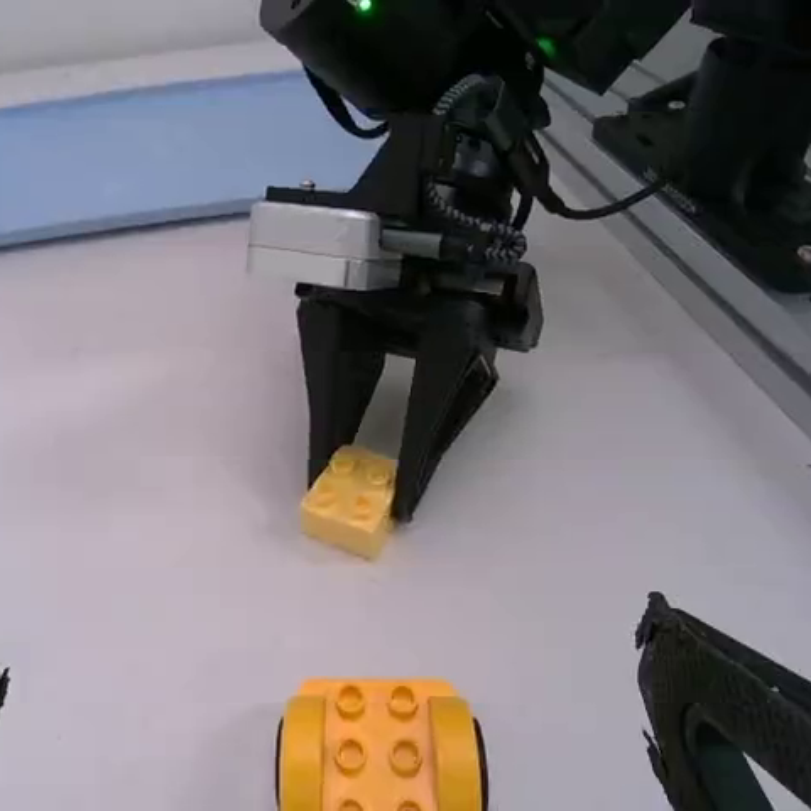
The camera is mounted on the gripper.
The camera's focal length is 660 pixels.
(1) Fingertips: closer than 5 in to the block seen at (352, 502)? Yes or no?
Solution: no
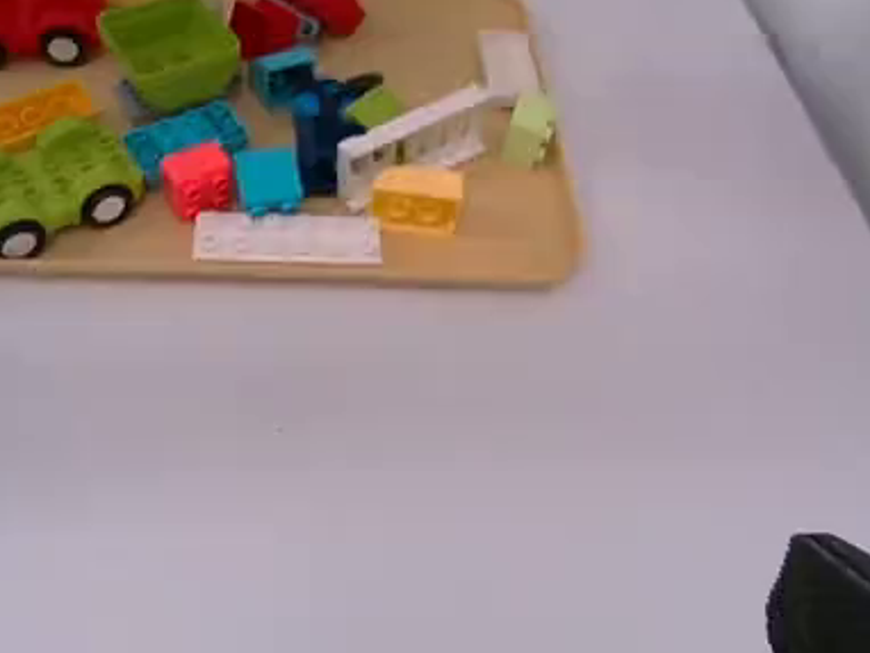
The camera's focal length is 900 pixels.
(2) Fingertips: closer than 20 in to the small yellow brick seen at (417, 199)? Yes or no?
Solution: yes
